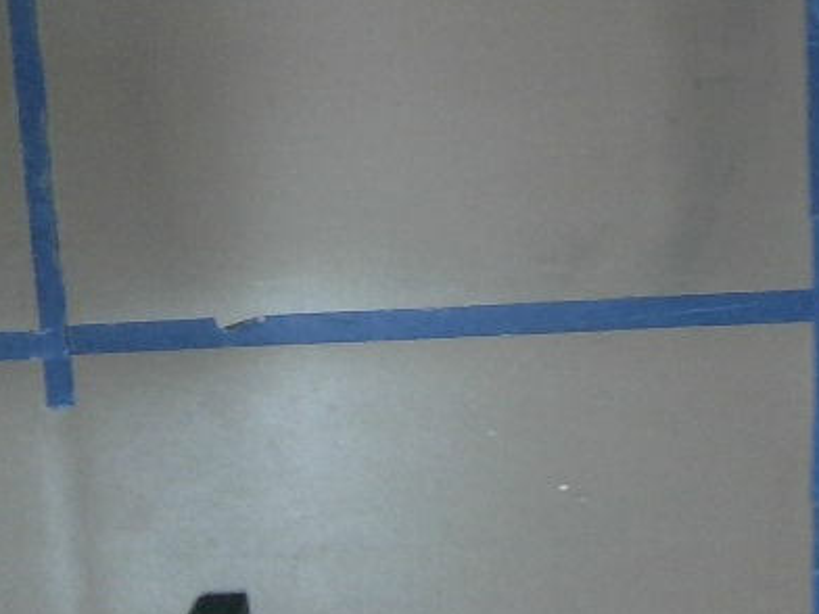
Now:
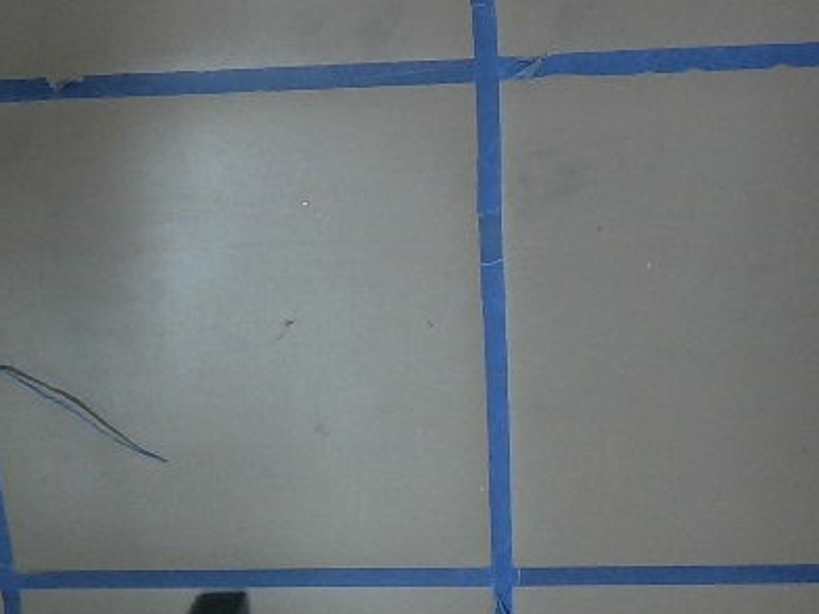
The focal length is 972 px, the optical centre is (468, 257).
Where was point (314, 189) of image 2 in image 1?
[579, 467]
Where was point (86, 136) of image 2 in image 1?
[265, 396]
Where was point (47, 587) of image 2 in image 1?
out of view
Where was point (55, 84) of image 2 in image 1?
[225, 327]
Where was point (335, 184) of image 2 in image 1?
[608, 461]
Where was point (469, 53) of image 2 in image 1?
[805, 282]
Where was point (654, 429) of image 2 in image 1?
out of view
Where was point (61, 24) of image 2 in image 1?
[238, 247]
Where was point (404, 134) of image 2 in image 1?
[709, 393]
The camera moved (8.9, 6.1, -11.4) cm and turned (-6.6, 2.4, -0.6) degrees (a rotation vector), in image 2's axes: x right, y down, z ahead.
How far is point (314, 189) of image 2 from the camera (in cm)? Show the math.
Match in image 1: (579, 467)
Lens distortion: small
Corrected for the turn = (579, 467) rotated by (6.6, -2.4, 0.6) degrees = (535, 352)
Parallax in x = 535 - 314 = 221 px
Pixels from centre = 535 - 468 = 67 px
Depth = (focal length × move right - pixels from centre × move ahead) / parallax = (972 × 8.9 - 67 × (-11.4)) / 221 = (8650.8 - (-763.8)) / 221 = 9414.6 / 221 = 42.6 cm
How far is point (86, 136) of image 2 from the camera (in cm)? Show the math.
Match in image 1: (265, 396)
Lens distortion: small
Corrected for the turn = (265, 396) rotated by (6.6, -2.4, 0.6) degrees = (223, 282)
Parallax in y = 282 - 136 = 146 px
Pixels from centre = 282 - 257 = 25 px
Depth = (focal length × move down - pixels from centre × move ahead) / parallax = (972 × 6.1 - 25 × (-11.4)) / 146 = (5929.2 - (-285)) / 146 = 6214.2 / 146 = 42.6 cm
